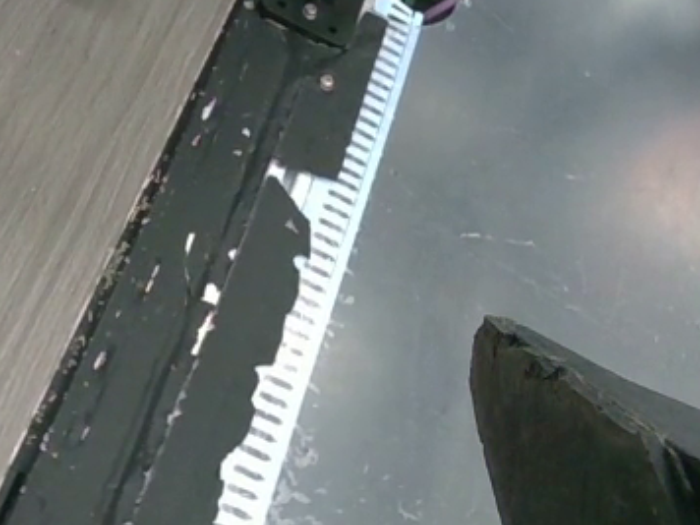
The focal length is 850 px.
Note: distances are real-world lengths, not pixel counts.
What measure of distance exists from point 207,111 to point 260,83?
0.04 m

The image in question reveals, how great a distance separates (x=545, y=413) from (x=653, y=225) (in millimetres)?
584

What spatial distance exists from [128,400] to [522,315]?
269 mm

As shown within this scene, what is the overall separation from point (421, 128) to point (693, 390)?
0.26 metres

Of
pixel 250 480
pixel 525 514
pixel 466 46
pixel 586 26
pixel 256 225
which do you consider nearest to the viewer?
pixel 525 514

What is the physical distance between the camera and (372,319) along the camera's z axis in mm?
538

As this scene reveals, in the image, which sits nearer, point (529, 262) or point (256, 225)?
point (256, 225)

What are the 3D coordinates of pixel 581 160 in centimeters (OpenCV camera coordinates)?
(16.9, -7.7, 65.7)

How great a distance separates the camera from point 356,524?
0.49 meters

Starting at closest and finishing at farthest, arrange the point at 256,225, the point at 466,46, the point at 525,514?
the point at 525,514 < the point at 256,225 < the point at 466,46

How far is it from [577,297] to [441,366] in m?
0.12

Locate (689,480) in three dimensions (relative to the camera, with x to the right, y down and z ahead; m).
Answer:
(0.031, 0.020, 0.084)

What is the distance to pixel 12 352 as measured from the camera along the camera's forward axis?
44.1 centimetres

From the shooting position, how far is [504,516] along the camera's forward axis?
0.443 feet

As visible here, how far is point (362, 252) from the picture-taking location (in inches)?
21.71

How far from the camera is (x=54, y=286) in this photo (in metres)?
0.46

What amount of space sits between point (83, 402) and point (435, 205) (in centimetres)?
27.0

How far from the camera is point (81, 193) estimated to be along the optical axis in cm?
48.7

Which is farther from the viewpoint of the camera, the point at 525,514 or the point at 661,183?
the point at 661,183

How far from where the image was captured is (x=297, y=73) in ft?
1.90

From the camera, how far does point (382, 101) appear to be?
600 millimetres

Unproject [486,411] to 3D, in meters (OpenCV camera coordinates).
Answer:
(0.021, 0.024, 0.142)

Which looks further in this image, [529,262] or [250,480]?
[529,262]
